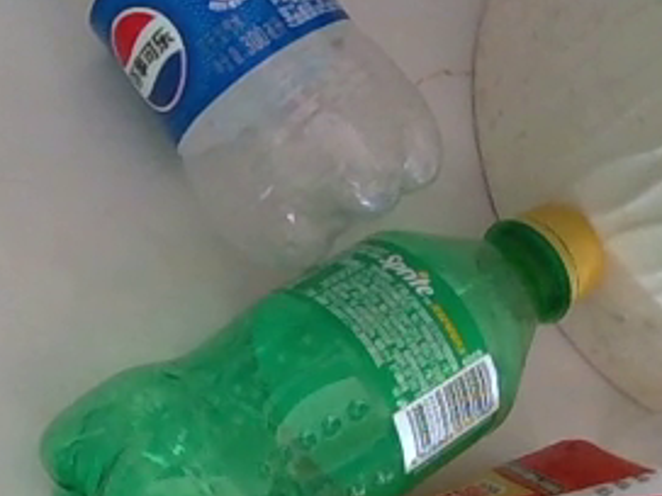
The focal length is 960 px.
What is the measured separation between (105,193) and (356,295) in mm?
83

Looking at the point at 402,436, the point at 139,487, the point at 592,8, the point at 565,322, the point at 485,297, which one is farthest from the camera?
the point at 565,322

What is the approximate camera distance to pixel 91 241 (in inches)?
10.21

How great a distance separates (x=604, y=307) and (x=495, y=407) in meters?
0.070

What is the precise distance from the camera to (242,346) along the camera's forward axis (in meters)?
0.222

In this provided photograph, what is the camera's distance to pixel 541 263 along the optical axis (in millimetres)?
266

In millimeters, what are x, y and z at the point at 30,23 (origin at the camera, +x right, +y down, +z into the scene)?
(-85, -64, 268)

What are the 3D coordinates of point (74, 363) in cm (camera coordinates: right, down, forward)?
(-6.8, 3.1, 24.9)

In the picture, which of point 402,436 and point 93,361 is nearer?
point 402,436

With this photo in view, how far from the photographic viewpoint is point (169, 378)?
21.4cm

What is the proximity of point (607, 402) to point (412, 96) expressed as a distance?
13.2 centimetres

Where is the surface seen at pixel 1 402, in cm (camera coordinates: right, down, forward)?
(-8.5, 4.0, 23.9)

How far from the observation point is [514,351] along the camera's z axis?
0.243m

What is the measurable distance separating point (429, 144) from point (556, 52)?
6.0 centimetres

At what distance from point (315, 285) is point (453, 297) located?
0.033 metres

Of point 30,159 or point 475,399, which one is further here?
point 30,159

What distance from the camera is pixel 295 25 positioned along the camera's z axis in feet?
0.765

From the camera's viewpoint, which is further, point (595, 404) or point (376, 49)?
point (595, 404)

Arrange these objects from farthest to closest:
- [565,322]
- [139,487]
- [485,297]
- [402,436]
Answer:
[565,322]
[485,297]
[402,436]
[139,487]

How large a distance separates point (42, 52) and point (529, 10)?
14.6 centimetres

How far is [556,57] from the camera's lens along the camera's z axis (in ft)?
0.918

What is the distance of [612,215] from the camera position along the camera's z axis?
0.875 feet

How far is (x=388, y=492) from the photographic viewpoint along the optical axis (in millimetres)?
224
